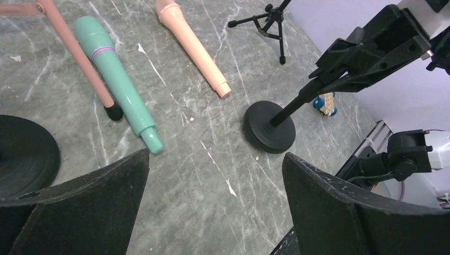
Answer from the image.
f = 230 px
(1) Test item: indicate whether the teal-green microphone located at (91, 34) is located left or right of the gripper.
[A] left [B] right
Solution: A
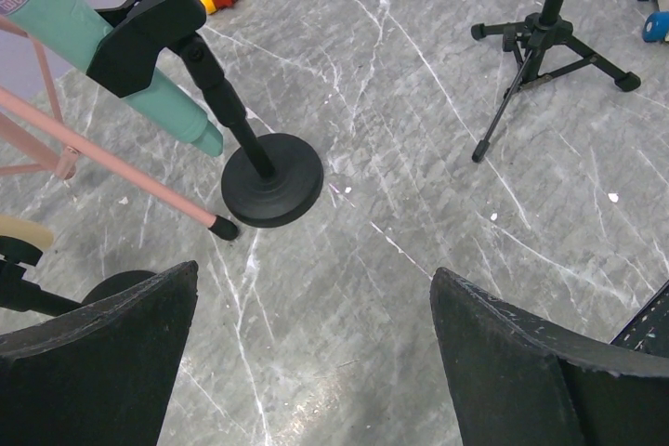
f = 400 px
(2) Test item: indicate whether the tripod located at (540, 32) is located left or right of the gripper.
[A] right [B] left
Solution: A
